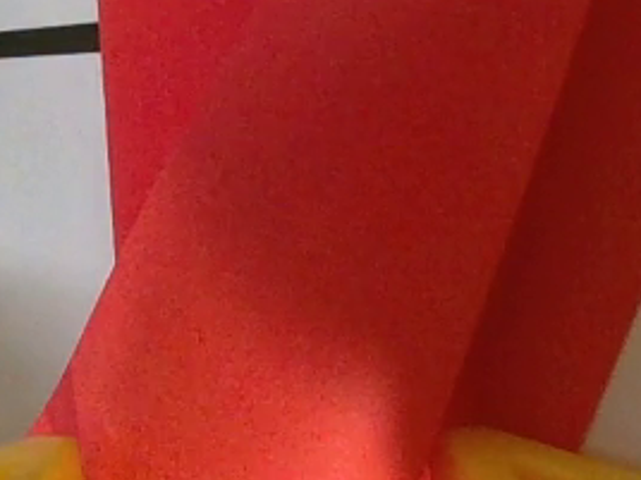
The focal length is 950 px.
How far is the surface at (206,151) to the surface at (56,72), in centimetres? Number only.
5.0
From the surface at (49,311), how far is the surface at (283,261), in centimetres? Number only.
6.5
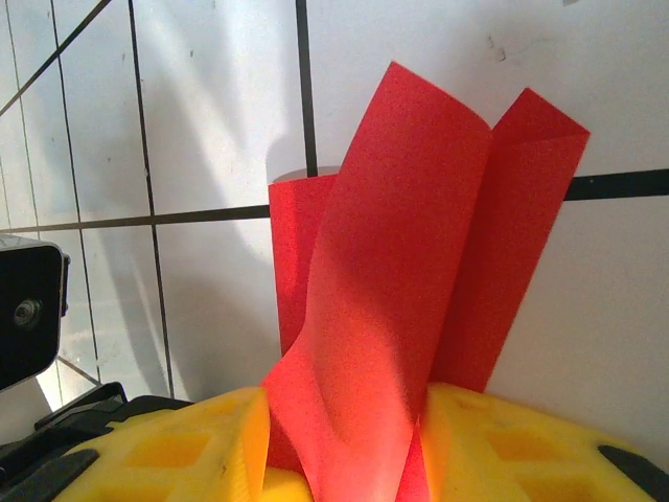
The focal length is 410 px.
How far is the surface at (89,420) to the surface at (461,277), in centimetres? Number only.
12.6
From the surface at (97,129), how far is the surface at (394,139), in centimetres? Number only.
19.2
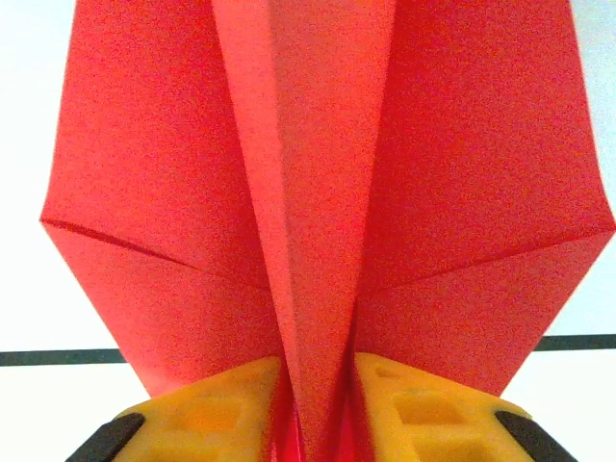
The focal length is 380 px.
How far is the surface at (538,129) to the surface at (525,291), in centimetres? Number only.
3.4
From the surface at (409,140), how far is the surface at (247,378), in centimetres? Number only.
5.9
